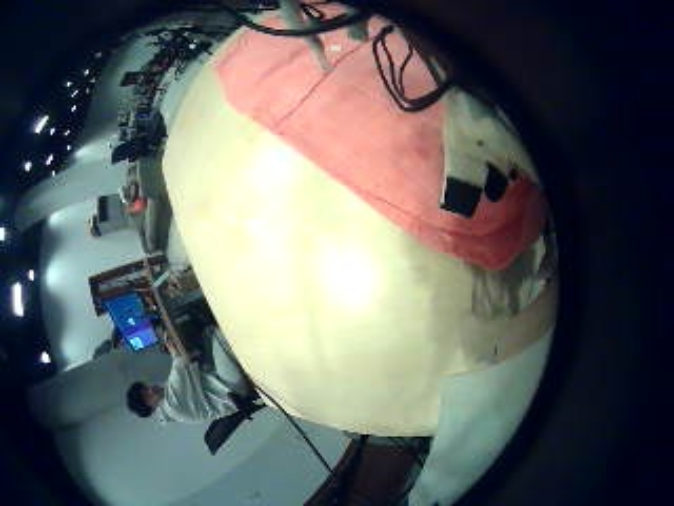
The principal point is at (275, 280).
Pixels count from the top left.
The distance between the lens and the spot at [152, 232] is 268.0 centimeters.
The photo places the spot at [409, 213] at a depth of 7.0 centimeters.
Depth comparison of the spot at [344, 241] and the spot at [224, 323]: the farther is the spot at [224, 323].
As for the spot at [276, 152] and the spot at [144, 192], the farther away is the spot at [144, 192].
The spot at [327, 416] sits 20.0 centimeters from the camera.
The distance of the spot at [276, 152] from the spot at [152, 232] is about 371.1 centimeters.
